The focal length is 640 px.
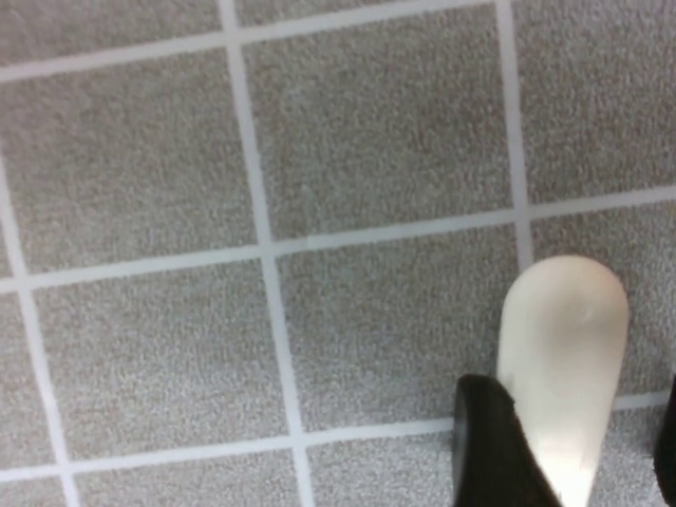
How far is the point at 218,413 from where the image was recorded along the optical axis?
13.5 cm

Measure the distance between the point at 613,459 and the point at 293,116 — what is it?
0.315 feet

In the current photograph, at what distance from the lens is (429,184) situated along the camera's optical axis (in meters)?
0.13

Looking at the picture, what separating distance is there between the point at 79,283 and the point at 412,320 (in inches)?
2.70

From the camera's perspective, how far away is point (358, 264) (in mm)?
129

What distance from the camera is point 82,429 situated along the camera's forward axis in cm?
13.6

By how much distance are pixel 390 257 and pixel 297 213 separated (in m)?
0.02

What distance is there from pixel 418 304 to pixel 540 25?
0.191 ft

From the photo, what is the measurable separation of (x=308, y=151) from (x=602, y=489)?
9.3 cm

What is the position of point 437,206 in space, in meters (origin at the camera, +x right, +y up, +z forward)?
(0.020, 0.011, 0.127)

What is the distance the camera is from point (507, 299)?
0.416 feet

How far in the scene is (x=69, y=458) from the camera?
0.14 meters

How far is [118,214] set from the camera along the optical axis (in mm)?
129

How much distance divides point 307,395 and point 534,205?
0.06 metres

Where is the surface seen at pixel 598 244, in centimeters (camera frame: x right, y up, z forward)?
(5.2, 0.4, 12.7)

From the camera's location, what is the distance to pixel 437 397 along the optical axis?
0.13m

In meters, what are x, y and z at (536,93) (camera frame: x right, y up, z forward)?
(0.038, 0.032, 0.123)

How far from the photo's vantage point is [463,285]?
5.08 inches
